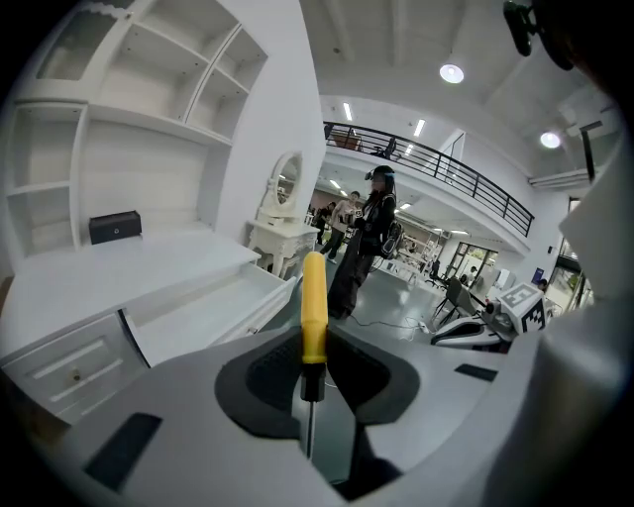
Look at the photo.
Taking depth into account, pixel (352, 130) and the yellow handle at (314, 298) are four hundred ninety-nine centimetres apart.
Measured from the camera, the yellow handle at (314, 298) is twelve centimetres away.
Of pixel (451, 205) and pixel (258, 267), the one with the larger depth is pixel (451, 205).
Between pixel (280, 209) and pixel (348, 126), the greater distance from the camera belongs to pixel (348, 126).
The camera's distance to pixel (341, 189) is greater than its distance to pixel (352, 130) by one hundred eighty-eight centimetres.
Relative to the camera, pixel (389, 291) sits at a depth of two hundred eighty-five centimetres.
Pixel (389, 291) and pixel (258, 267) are two hundred ninety-one centimetres apart.
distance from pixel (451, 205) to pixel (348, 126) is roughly three hundred fifty-five centimetres
